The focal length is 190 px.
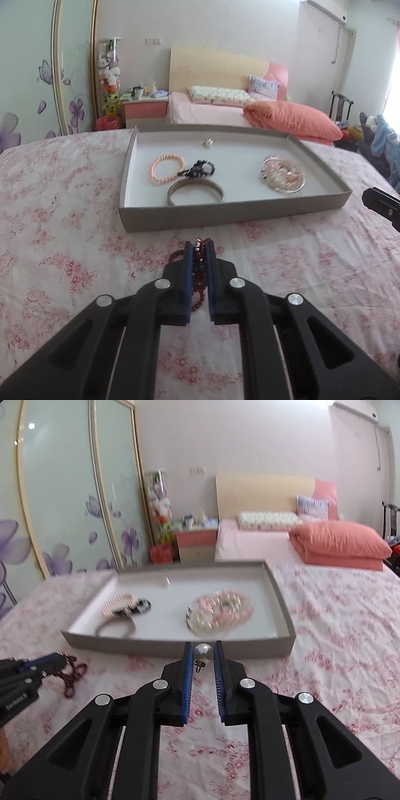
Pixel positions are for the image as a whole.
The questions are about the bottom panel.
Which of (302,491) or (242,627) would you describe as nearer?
(242,627)

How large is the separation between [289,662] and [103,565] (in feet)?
5.262

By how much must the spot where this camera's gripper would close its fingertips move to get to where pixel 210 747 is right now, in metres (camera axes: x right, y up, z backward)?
(0.005, -0.096, -0.002)

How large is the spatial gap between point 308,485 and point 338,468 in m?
0.581

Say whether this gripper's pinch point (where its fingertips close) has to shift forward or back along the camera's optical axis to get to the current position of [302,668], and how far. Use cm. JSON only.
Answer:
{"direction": "forward", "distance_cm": 5.7}

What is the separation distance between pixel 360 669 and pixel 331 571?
0.896ft

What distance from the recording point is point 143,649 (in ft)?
0.723

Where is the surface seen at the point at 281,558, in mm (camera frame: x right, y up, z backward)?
(527, 269, -1143)

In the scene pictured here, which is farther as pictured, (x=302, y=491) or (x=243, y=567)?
(x=302, y=491)

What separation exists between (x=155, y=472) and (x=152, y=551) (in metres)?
0.940

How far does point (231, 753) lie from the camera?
123 mm

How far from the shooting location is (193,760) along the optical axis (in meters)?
0.122

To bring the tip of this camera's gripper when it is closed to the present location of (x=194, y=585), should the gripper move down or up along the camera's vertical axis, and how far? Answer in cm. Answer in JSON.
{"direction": "up", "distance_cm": 6.5}

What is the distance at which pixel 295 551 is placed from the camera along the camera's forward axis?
1.235m

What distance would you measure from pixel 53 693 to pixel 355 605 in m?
0.498

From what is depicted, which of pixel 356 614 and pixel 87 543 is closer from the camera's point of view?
pixel 356 614

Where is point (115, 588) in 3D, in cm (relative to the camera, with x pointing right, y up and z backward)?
(-18.4, 2.6, -38.7)

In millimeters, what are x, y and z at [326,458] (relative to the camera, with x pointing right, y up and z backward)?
(1514, 1718, -1419)

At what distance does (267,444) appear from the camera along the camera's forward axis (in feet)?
4.976

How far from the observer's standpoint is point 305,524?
43.31 inches

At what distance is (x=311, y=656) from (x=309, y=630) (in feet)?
0.158

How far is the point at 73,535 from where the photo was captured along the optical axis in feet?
3.526

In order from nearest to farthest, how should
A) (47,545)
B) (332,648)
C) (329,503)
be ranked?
1. (332,648)
2. (47,545)
3. (329,503)

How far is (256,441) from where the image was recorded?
151.2 cm

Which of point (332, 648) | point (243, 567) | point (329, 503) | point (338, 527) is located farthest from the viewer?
point (329, 503)

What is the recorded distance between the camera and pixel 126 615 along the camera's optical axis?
29.6 centimetres

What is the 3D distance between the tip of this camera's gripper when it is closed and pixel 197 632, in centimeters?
13.1
